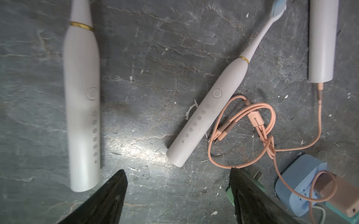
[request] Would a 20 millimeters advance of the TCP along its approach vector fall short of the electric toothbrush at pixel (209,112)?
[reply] yes
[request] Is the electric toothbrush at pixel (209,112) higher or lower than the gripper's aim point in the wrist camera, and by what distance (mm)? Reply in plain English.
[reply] 21 millimeters up.
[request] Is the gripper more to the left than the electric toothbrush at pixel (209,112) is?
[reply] yes
